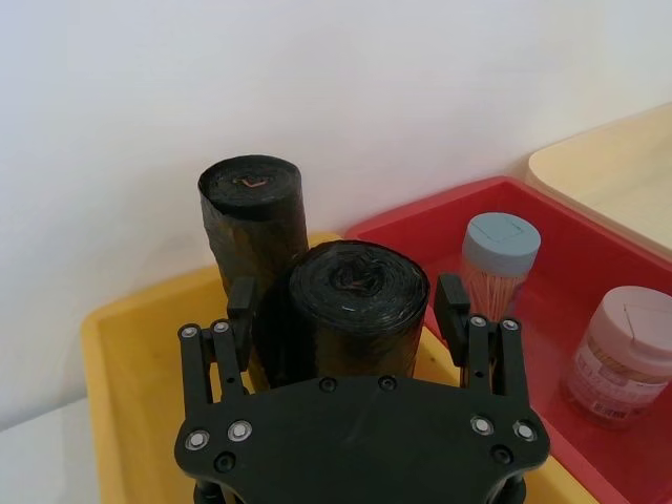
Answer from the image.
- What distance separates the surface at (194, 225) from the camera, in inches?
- Roughly 10.6in.
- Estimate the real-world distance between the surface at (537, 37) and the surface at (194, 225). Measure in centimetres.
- Approximately 31.2cm.
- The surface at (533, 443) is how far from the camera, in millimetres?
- 106mm.
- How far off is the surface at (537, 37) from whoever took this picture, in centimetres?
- Maybe 33.8cm.
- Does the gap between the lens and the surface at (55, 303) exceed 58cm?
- nope
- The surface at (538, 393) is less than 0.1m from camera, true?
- nope
